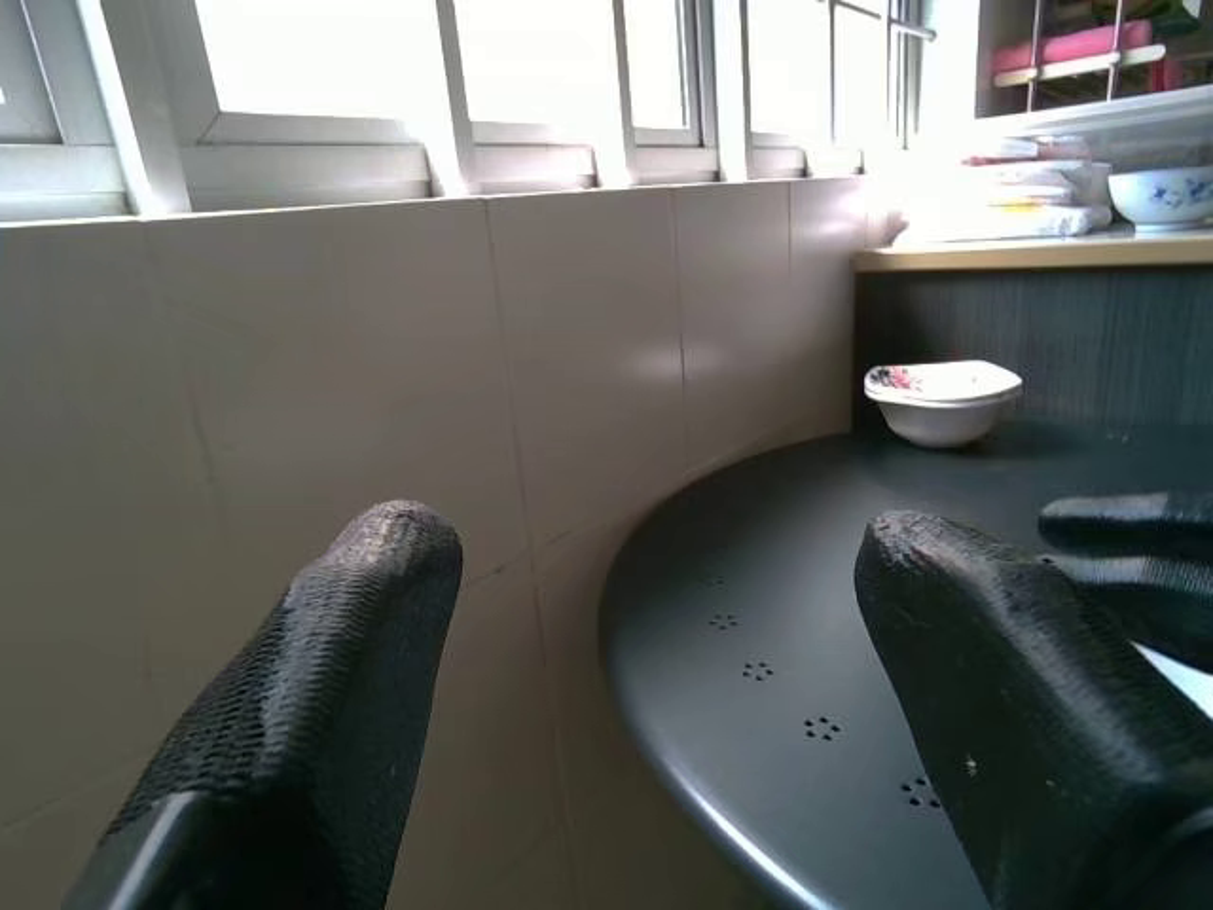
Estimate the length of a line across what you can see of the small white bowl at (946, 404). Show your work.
Real span ~ 11.0 cm
Edge pixels: (879, 409), (1013, 400)
Span in pixels = sqrt((1013 - 879)**2 + (409 - 400)**2) = 134 px
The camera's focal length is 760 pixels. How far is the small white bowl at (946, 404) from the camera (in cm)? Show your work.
Depth = focal length * real span / span in pixels = 760 * 11.0 / 134 = 62.4 cm
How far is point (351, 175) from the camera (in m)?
0.458
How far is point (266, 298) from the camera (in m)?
0.353
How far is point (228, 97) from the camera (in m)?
0.410
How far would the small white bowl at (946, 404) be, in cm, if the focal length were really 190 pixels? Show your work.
Depth = focal length * real span / span in pixels = 190 * 11.0 / 134 = 15.6 cm
